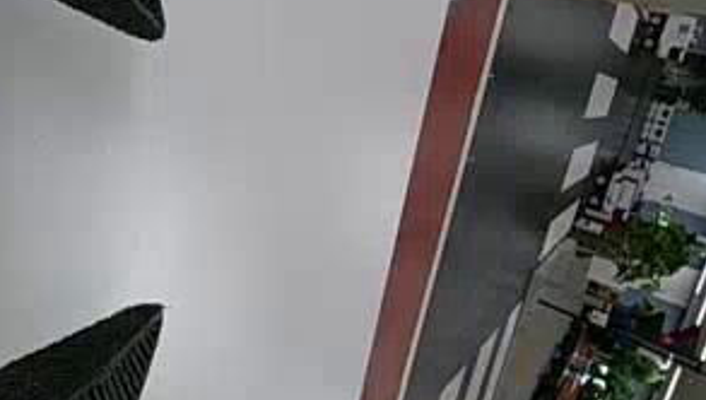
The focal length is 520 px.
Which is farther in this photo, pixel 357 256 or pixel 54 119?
pixel 357 256

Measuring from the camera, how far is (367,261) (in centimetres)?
50.9

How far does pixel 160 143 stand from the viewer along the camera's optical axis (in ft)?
0.879

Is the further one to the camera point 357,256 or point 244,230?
point 357,256

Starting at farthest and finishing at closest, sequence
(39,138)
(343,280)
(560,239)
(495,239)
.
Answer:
1. (560,239)
2. (495,239)
3. (343,280)
4. (39,138)

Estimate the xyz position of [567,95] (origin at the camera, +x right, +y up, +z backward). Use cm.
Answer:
(204.8, 100.1, -485.3)

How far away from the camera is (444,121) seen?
8.698 ft

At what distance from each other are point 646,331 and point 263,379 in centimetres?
663.3

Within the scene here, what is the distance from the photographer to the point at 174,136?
274 mm

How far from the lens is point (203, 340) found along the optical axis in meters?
0.351

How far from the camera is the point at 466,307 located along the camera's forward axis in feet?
13.578

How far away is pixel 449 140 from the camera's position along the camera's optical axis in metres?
2.799

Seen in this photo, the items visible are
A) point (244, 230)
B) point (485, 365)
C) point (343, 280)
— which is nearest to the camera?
point (244, 230)

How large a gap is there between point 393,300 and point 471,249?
1083mm

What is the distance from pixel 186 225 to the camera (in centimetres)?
30.3

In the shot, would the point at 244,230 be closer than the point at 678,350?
Yes

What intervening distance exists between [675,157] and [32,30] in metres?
13.856

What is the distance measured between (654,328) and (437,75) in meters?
5.106

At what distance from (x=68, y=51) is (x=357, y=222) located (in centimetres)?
29.2

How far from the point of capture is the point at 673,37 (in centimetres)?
816.2

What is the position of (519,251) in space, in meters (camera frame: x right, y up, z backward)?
(1.674, -0.517, -5.223)

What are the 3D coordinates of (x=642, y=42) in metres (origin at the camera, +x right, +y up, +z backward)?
(4.652, 2.538, -8.057)

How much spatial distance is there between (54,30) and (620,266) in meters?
9.183
